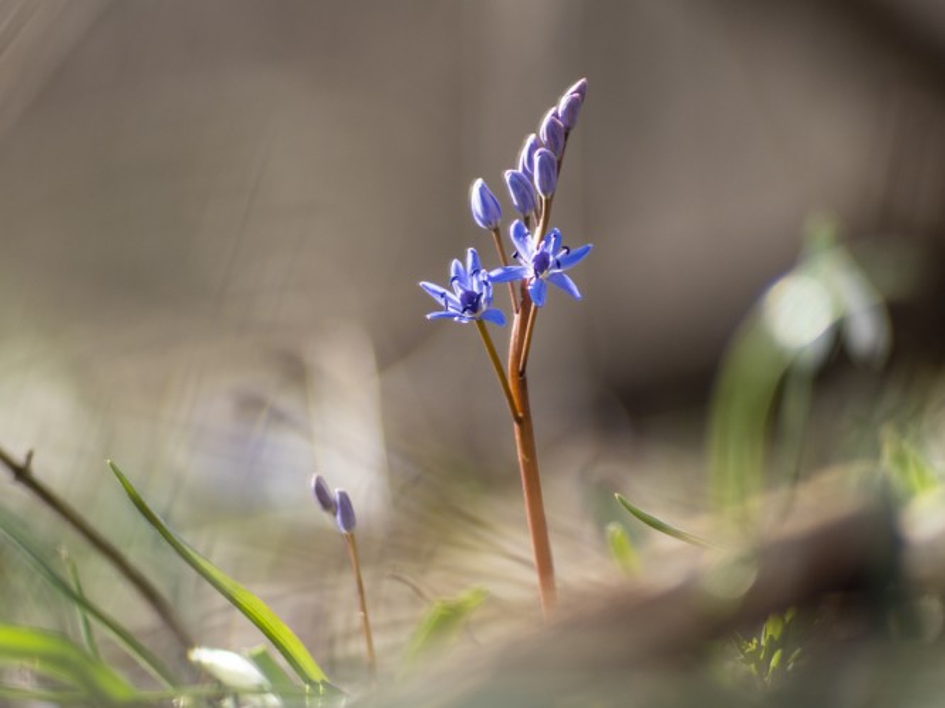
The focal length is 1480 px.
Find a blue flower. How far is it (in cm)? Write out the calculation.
Pixel: (540, 264)
Edge pixels: (492, 271), (583, 259)
Span in the image = sqrt((583 - 492)**2 + (271 - 259)**2) = 92 px
True span ~ 1.8 cm
Depth = focal length * true span / span in the image = 1480 * 1.8 / 92 = 29.0 cm
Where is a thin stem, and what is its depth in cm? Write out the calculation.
Pixel: (532, 462)
Edge pixels: (523, 286), (546, 618)
Span in the image = sqrt((546 - 523)**2 + (618 - 286)**2) = 333 px
True span ~ 6.6 cm
Depth = focal length * true span / span in the image = 1480 * 6.6 / 333 = 29.3 cm
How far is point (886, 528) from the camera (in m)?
0.256
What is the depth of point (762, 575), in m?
0.251
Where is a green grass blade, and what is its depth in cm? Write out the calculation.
Pixel: (233, 591)
Edge pixels: (108, 463), (326, 681)
Span in the image = sqrt((326 - 108)**2 + (681 - 463)**2) = 308 px
True span ~ 6.0 cm
Depth = focal length * true span / span in the image = 1480 * 6.0 / 308 = 28.8 cm
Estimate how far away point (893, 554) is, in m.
0.255
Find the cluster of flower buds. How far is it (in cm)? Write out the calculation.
Pixel: (527, 207)
Edge pixels: (476, 320), (584, 80)
Span in the image = sqrt((584 - 476)**2 + (320 - 80)**2) = 263 px
True span ~ 5.2 cm
Depth = focal length * true span / span in the image = 1480 * 5.2 / 263 = 29.3 cm
